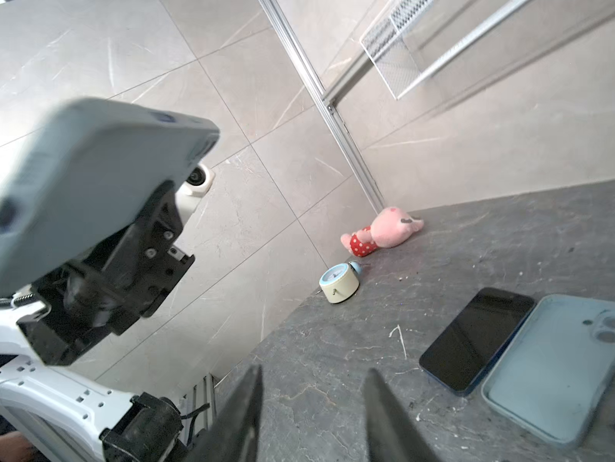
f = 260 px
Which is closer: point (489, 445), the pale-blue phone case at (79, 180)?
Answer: the pale-blue phone case at (79, 180)
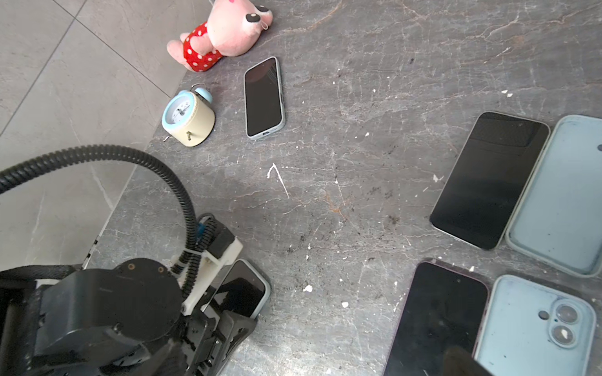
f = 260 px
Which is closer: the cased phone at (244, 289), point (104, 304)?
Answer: point (104, 304)
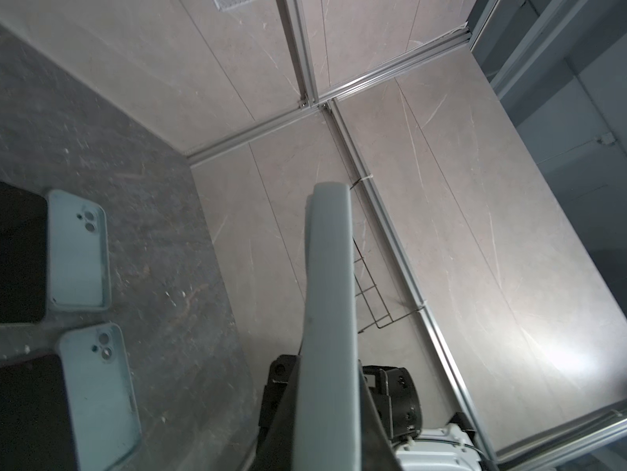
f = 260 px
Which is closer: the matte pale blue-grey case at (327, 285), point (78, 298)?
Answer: the matte pale blue-grey case at (327, 285)
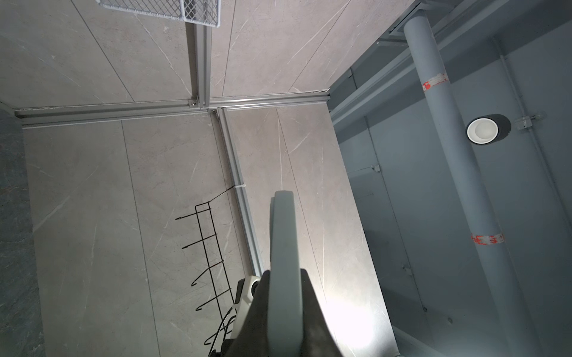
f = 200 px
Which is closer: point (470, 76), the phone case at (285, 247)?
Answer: the phone case at (285, 247)
